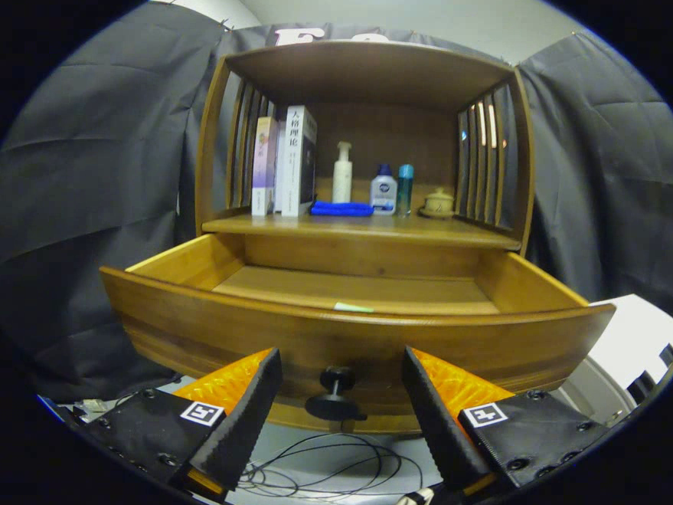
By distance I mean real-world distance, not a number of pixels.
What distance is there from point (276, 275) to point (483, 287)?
0.406 m

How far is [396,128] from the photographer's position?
2.017 ft

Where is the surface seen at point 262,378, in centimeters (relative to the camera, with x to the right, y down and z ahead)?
(-3.8, 7.2, 10.8)

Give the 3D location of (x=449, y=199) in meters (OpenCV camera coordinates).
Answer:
(0.277, -0.151, 0.564)

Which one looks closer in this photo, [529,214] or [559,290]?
[559,290]

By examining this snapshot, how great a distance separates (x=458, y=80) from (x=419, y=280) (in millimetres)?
512

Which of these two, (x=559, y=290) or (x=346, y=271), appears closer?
(x=559, y=290)

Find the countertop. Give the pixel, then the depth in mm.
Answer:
[359,228], 397 mm

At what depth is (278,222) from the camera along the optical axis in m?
0.419

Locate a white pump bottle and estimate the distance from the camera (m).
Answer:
(342,172), 0.570 m

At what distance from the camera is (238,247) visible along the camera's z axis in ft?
1.593

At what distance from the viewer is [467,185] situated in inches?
21.65

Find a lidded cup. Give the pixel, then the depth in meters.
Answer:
[439, 201], 0.568 meters

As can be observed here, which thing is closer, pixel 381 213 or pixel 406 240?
pixel 406 240

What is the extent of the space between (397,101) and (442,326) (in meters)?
0.691

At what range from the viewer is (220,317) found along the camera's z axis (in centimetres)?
16.4

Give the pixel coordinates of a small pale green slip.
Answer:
(353, 308)

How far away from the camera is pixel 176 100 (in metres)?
0.722

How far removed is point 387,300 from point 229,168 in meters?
0.417

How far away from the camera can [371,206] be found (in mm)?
542

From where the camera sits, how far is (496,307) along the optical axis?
35.2 cm
